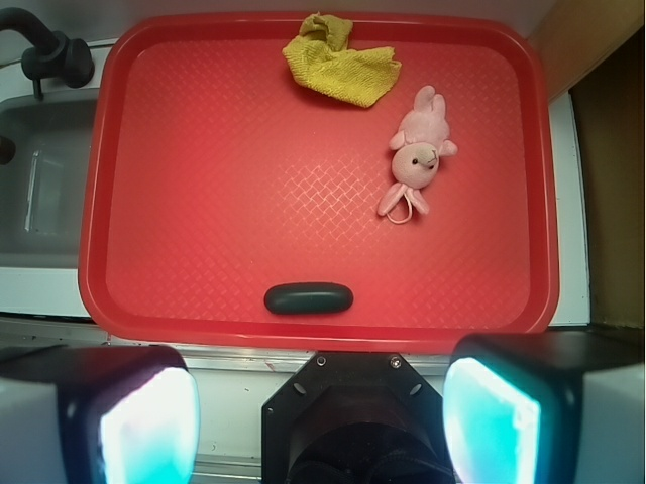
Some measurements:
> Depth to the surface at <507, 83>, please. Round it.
0.31 m.
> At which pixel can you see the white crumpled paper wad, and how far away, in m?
This image doesn't seem to have a white crumpled paper wad in it.
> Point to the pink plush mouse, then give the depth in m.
<416, 151>, 0.28 m
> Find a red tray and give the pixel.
<203, 202>
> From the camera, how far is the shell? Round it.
The camera can't see the shell from here.
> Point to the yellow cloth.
<338, 66>
